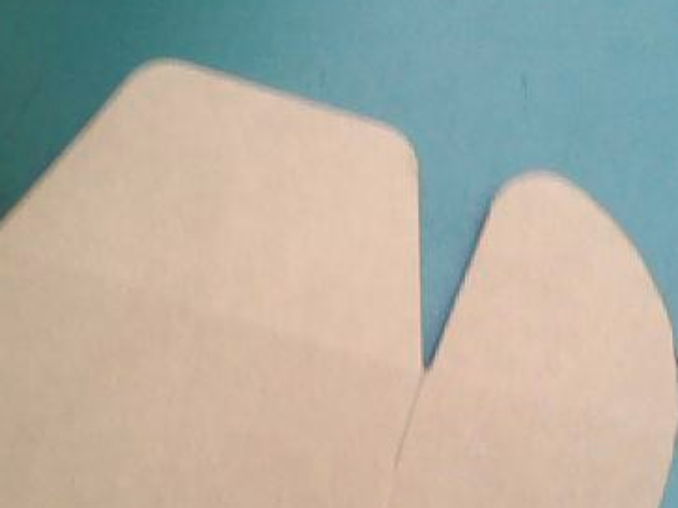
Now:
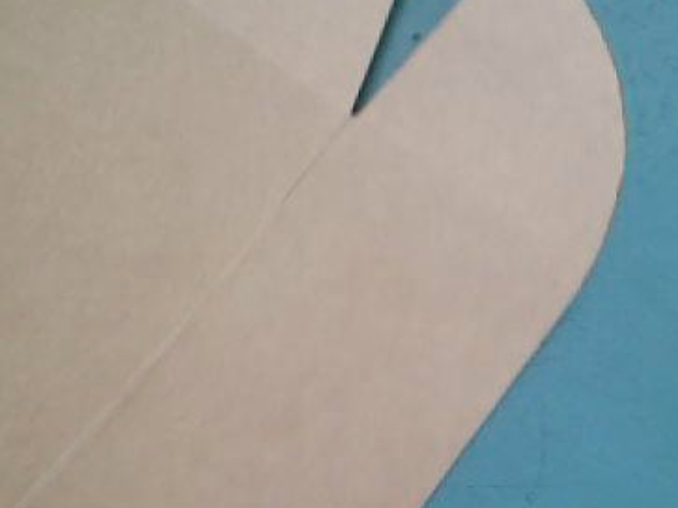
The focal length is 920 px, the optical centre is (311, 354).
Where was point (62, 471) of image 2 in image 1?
out of view
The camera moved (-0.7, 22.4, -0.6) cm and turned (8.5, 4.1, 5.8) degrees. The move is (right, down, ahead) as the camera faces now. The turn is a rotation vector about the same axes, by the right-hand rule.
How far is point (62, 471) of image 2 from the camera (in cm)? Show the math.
Same point in image 1: out of view, so can't triangulate
Depth by eye ≈ 29.0 cm
